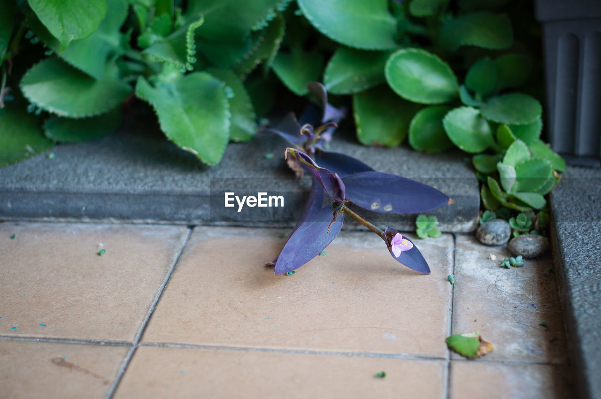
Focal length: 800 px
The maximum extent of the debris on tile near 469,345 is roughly 39 mm.
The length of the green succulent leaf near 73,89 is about 115 mm.
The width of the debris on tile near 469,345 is 21 mm.
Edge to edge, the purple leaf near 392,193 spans 36 mm.
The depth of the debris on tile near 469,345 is 648 mm.
